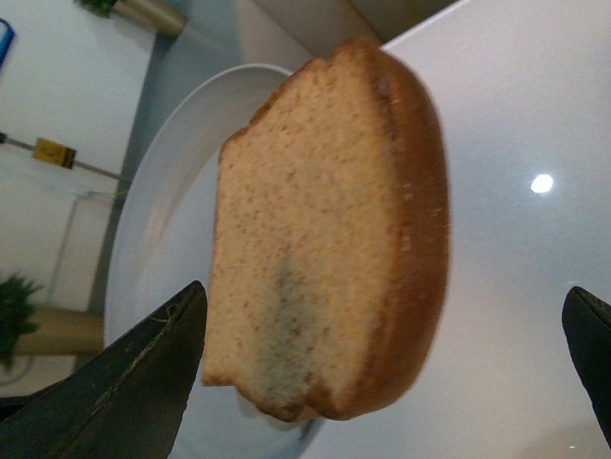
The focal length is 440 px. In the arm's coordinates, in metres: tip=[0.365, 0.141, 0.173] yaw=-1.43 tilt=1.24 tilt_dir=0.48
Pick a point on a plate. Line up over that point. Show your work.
Plate: at (165, 209)
Where the gripper would land: (382, 299)
Gap right in the image ≈ -0.194 m
Gap up in the image ≈ 0.113 m
Image right, in the arm's axes = (cos(yaw), sin(yaw)) = (cos(-1.43), sin(-1.43)) = (0.140, -0.990)
Image up, in the arm's axes = (-sin(yaw), cos(yaw)) = (0.990, 0.140)
Move = gap right × image right + gap up × image up = -0.194 × (0.140, -0.990) + 0.113 × (0.990, 0.140) = (0.085, 0.208) m
Goal = tip + move = (0.365, 0.141) + (0.085, 0.208) = (0.450, 0.349) m
Length of the move = √(0.085² + 0.208²) = 0.225 m
Lined up before the move (within 0.02 m)? 0.225 ≥ 0.02, so no
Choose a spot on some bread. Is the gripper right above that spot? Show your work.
Bread: at (328, 252)
Where the gripper would land: (382, 299)
Gap right in the image ≈ -0.021 m
Gap up in the image ≈ 0.019 m
Image right, in the arm's axes = (cos(yaw), sin(yaw)) = (cos(-1.43), sin(-1.43)) = (0.140, -0.990)
Image up, in the arm's axes = (-sin(yaw), cos(yaw)) = (0.990, 0.140)
Move = gap right × image right + gap up × image up = -0.021 × (0.140, -0.990) + 0.019 × (0.990, 0.140) = (0.016, 0.023) m
Goal = tip + move = (0.365, 0.141) + (0.016, 0.023) = (0.381, 0.164) m
Length of the move = √(0.016² + 0.023²) = 0.028 m
Lined up (within 0.02 m)? 0.028 ≥ 0.02, so no
